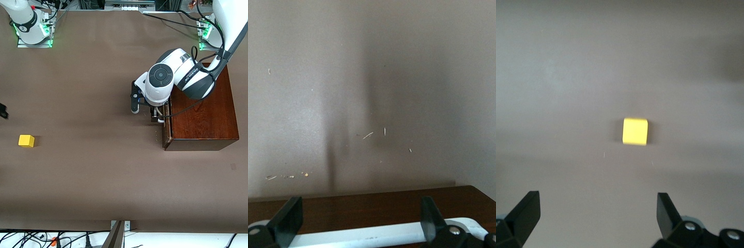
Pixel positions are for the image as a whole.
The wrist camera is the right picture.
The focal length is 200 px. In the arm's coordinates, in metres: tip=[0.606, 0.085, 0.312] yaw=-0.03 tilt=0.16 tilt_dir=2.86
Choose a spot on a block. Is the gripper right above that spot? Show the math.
Block: pixel (635, 132)
Going straight down, the gripper lands at: (626, 144)
Gap right in the picture ≈ 0.018 m
Gap up in the picture ≈ 0.026 m
Picture right, in the arm's axes = (cos(yaw), sin(yaw)) = (cos(-0.03), sin(-0.03)) = (1.000, -0.030)
Picture up, in the arm's axes = (-sin(yaw), cos(yaw)) = (0.030, 1.000)
Move = gap right × picture right + gap up × picture up = 0.018 × (1.000, -0.030) + 0.026 × (0.030, 1.000) = (0.019, 0.025) m
Goal = tip + move = (0.606, 0.085) + (0.019, 0.025) = (0.625, 0.110) m
Length of the move = √(0.019² + 0.025²) = 0.031 m
Lined up (within 0.02 m)? 0.031 ≥ 0.02, so no
